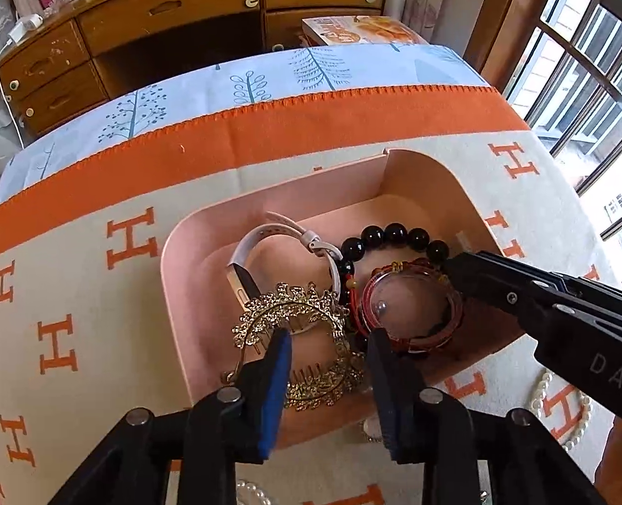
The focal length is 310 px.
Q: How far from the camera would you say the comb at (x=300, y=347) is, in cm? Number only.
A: 16.7
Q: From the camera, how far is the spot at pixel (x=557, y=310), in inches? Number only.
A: 2.8
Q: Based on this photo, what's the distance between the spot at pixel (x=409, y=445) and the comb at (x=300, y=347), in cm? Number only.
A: 11.0
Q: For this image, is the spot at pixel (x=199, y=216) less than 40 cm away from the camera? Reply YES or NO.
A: YES
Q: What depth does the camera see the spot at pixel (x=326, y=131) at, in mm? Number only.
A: 249
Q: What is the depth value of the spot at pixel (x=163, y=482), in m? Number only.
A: 0.054
